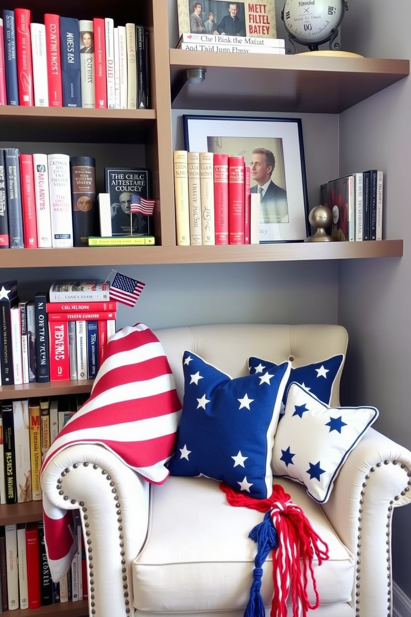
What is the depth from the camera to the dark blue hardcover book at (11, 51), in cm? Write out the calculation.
Edge pixels: (8, 10), (12, 105)
True size across the line of sight ≈ 26.5 cm
Size in the image = √((12 − 8)² + (105 − 10)²) = 95 px
Focal length ≈ 520 px
Distance = focal length × true size / size in the image = 520 × 26.5 / 95 = 145.1 cm
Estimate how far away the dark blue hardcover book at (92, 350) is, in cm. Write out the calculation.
Edge pixels: (92, 321), (93, 379)
True size across the line of sight ≈ 18.7 cm
Size in the image = √((93 − 92)² + (379 − 321)²) = 58 px
Distance = focal length × true size / size in the image = 520 × 18.7 / 58 = 167.7 cm
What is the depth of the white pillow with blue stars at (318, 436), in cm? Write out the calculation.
Edge pixels: (374, 407), (317, 502)
True size across the line of sight ≈ 30.7 cm
Size in the image = √((374 − 317)² + (502 − 407)²) = 111 px
Distance = focal length × true size / size in the image = 520 × 30.7 / 111 = 143.8 cm
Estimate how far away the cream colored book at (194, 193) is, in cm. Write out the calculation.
Edge pixels: (193, 152), (196, 245)
True size across the line of sight ≈ 27.8 cm
Size in the image = √((196 − 193)² + (245 − 152)²) = 93 px
Distance = focal length × true size / size in the image = 520 × 27.8 / 93 = 155.4 cm
